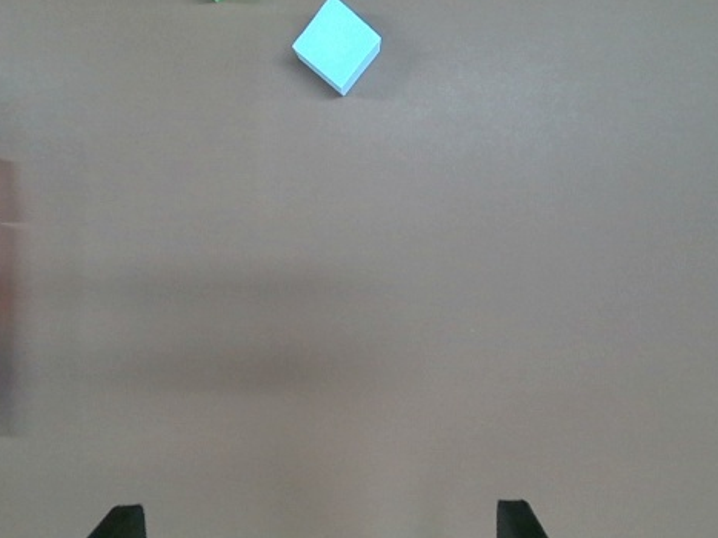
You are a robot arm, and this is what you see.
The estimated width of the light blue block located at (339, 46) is 6.5 cm.
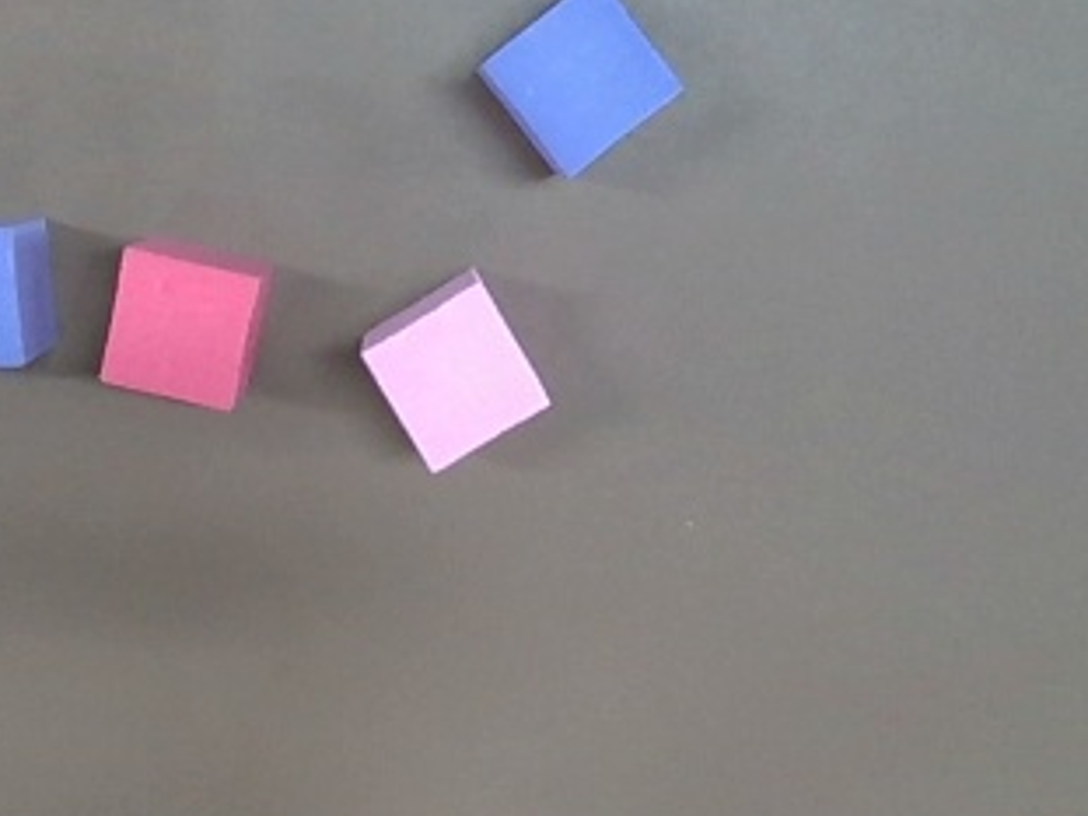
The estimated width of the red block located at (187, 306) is 6.2 cm.
